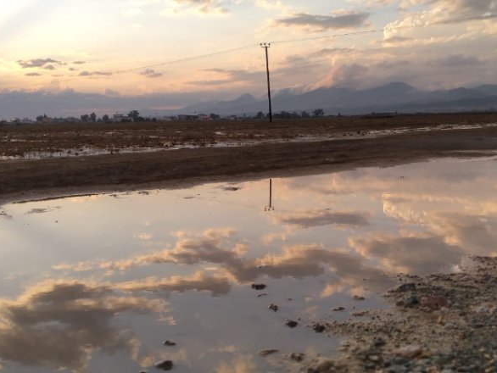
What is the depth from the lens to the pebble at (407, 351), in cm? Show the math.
Opposite edges: (395, 351), (422, 351)
Physical span parallel to the image plane ≈ 28.1 cm
Span in the image = 422 − 395 = 27 px
Focal length ≈ 490 px
Distance = focal length × physical span / span in the image = 490 × 28.1 / 27 = 510.0 cm
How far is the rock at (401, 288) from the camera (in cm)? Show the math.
Opposite edges: (390, 290), (415, 285)
Physical span parallel to the image plane ≈ 37.3 cm
Span in the image = √((415 − 390)² + (290 − 285)²) = 25 px
Distance = focal length × physical span / span in the image = 490 × 37.3 / 25 = 731.1 cm
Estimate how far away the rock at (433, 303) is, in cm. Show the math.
Opposite edges: (420, 302), (447, 302)
Physical span parallel to the image plane ≈ 35.1 cm
Span in the image = 447 − 420 = 27 px
Distance = focal length × physical span / span in the image = 490 × 35.1 / 27 = 637.0 cm
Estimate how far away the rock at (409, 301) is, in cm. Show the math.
Opposite edges: (396, 305), (419, 297)
Physical span parallel to the image plane ≈ 30.8 cm
Span in the image = √((419 − 396)² + (305 − 297)²) = 24 px
Distance = focal length × physical span / span in the image = 490 × 30.8 / 24 = 628.8 cm
